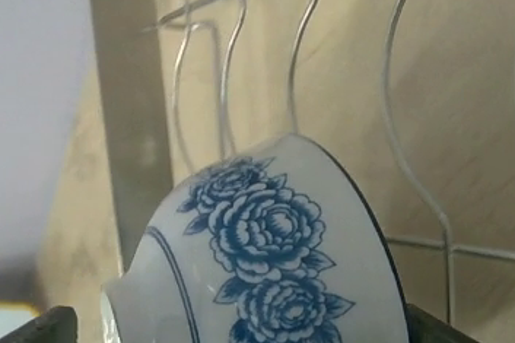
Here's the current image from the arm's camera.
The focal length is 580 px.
[request] Do you know how far the fingertips are from the blue-and-white patterned bowl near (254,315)?
(a) 3 centimeters
(b) 2 centimeters
[reply] (a) 3 centimeters
